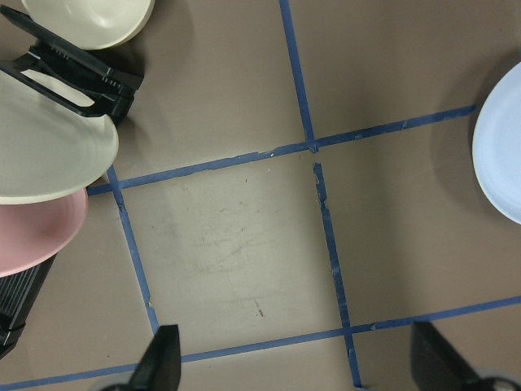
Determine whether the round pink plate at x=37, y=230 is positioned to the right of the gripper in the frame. no
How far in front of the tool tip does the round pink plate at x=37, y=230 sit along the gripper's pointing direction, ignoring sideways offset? 0.211 meters
